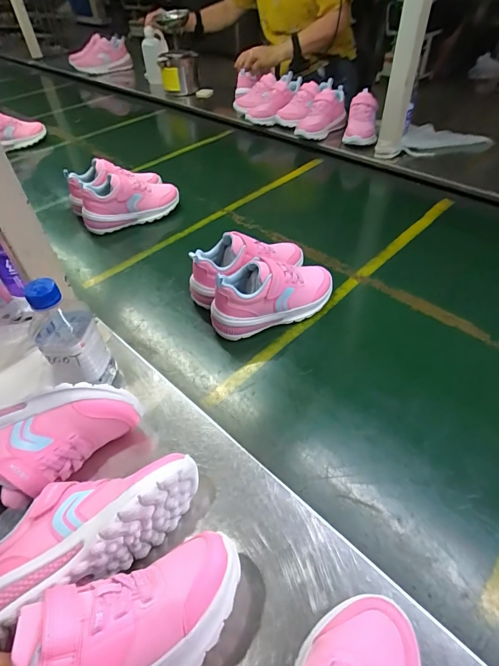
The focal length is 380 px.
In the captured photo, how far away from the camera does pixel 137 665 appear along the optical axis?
25.2cm

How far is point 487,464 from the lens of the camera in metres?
0.421

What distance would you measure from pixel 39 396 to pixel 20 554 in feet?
0.475

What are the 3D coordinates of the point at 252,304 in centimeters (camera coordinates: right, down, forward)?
(0.4, -4.2, 54.5)

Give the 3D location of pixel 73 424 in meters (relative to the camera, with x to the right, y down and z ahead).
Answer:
(-0.179, 0.093, 0.385)

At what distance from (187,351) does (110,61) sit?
1495 mm

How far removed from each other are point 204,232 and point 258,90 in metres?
0.571

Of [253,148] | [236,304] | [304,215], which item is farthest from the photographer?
[304,215]

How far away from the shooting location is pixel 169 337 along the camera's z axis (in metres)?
0.592

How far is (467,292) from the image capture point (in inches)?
24.20

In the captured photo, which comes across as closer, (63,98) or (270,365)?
(270,365)

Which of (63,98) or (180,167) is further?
(63,98)

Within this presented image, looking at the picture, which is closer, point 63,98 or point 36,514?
point 36,514

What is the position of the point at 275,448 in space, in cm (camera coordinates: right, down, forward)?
(3.1, 13.8, 45.7)

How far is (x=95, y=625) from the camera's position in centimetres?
24.4

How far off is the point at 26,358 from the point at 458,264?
692 mm

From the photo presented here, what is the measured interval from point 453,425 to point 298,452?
18.7cm

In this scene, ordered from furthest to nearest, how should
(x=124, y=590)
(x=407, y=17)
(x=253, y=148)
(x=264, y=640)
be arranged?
(x=253, y=148)
(x=407, y=17)
(x=264, y=640)
(x=124, y=590)

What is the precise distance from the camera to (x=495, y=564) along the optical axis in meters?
0.361

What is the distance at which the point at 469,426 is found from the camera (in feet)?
1.472

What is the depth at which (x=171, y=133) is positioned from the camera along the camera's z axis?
4.158 feet

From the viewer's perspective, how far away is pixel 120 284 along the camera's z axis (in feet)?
2.262

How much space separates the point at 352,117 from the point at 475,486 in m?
0.892
